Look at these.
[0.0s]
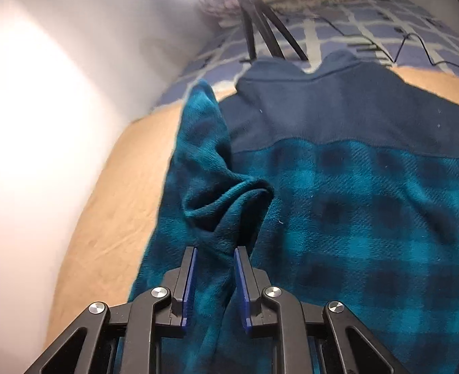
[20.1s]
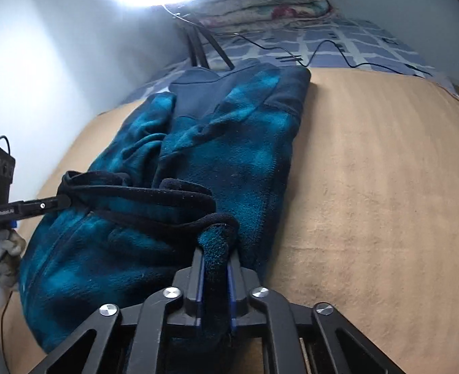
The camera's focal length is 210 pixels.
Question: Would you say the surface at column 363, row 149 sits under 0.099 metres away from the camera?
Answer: no

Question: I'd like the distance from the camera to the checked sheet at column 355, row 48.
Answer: 0.394 metres

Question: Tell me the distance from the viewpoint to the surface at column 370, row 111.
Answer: 0.214 metres

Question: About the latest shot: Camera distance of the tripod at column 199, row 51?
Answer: 0.375 metres

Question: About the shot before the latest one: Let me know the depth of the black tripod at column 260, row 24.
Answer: 0.252 metres

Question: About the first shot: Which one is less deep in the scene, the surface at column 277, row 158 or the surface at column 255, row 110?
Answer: the surface at column 277, row 158

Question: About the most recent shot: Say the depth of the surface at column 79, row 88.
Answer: 0.466 metres

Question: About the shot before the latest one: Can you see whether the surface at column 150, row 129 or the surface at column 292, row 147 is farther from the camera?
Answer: the surface at column 150, row 129

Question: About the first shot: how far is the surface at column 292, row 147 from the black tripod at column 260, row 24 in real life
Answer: 0.220 metres

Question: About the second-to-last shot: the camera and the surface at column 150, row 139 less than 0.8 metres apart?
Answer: yes

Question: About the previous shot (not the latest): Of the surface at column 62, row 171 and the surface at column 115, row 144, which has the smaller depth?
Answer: the surface at column 62, row 171

